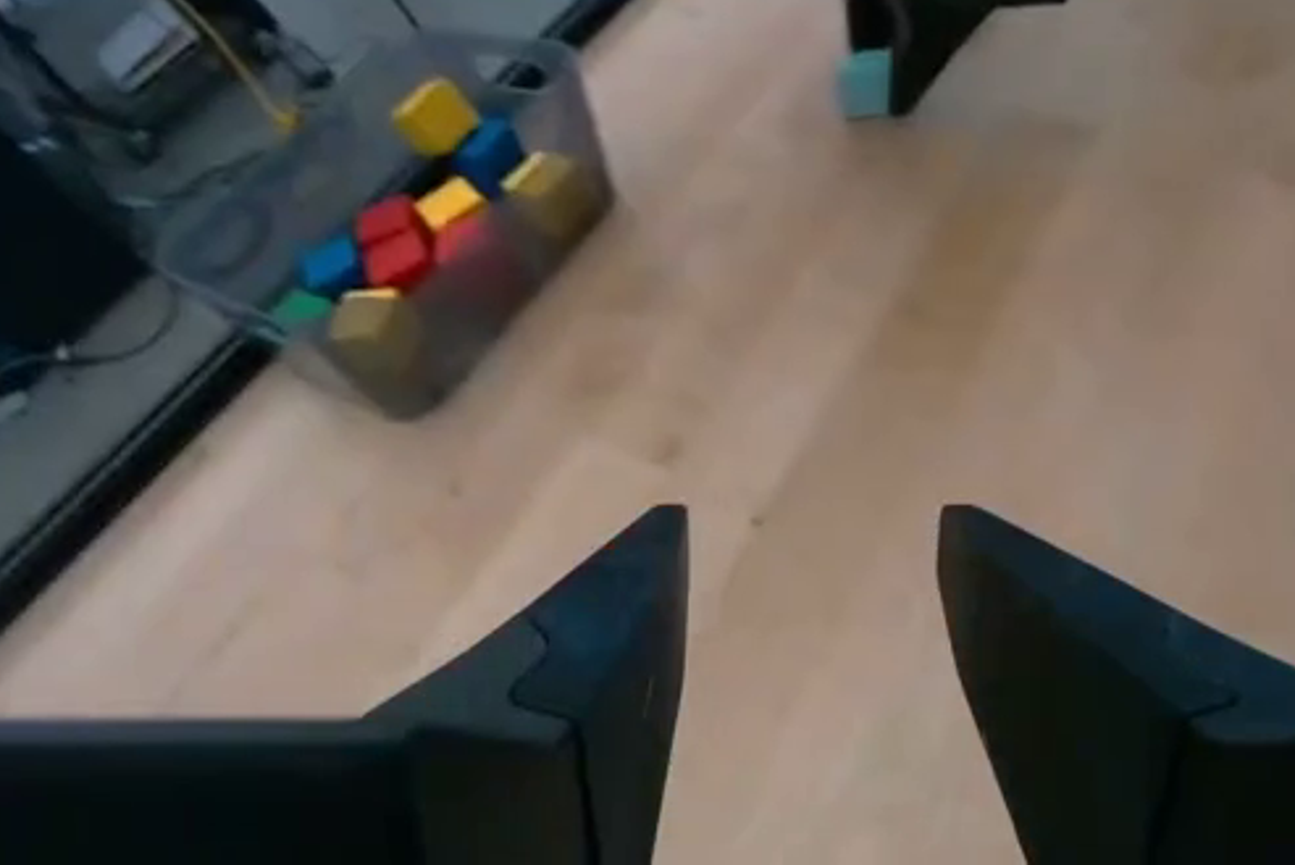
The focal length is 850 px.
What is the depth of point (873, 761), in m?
0.269
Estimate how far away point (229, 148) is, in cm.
245.0
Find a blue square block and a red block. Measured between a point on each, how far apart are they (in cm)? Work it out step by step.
Blue square block: pixel (862, 74), depth ≈ 45.6 cm
Red block: pixel (395, 261), depth ≈ 43.4 cm
Offset across the image ≈ 26.4 cm
Depth offset = 45.6 − 43.4 = 2.2 cm
Distance = √(offset across the image² + depth offset²) = √(26.4² + 2.2²) = 26.5 cm
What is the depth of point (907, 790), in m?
0.262
